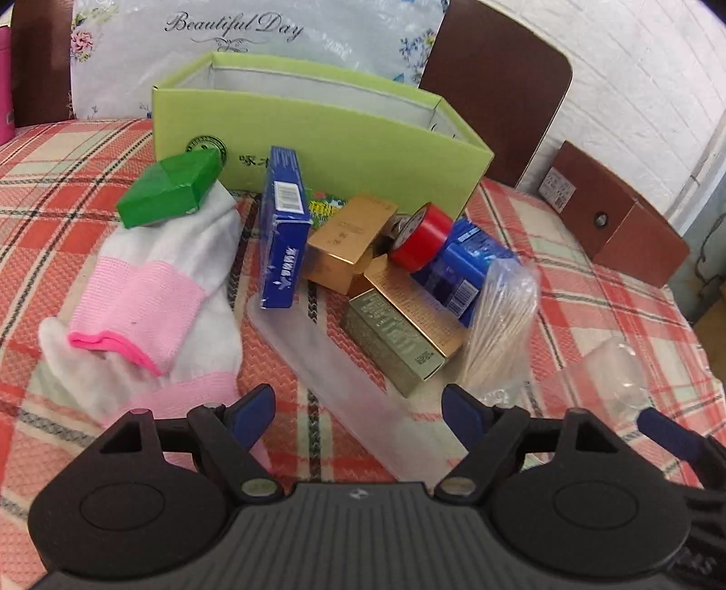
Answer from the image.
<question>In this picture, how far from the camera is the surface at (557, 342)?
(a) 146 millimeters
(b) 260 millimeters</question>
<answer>(b)</answer>
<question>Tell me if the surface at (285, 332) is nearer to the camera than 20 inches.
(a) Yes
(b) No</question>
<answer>(a)</answer>
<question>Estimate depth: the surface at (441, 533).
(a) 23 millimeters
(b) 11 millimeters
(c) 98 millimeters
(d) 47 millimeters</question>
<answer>(d)</answer>
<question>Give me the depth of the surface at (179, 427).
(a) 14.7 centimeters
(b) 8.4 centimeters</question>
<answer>(b)</answer>
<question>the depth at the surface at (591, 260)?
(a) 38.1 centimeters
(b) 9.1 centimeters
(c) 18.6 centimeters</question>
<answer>(a)</answer>
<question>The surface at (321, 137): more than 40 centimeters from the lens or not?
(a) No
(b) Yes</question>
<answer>(a)</answer>
